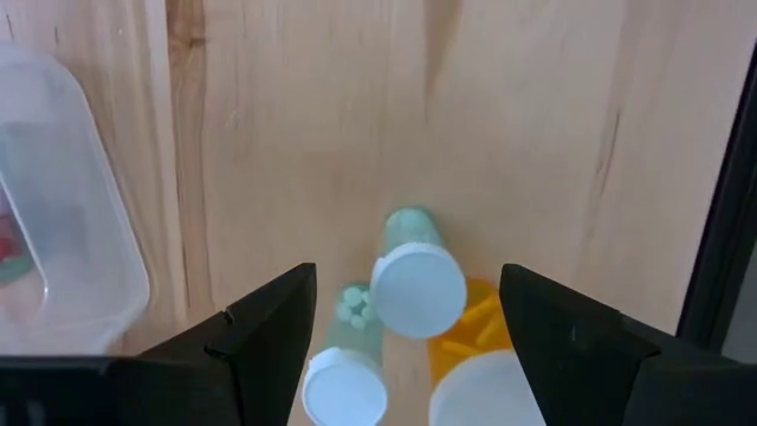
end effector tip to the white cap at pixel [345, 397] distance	4.2 centimetres.
